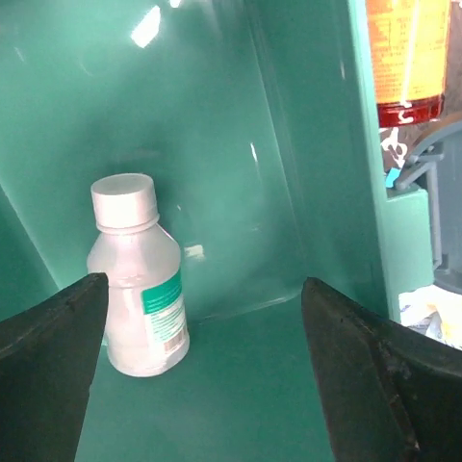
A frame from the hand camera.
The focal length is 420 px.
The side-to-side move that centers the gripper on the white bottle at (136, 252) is 3 cm to the left.
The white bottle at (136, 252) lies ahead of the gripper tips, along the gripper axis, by 2 cm.
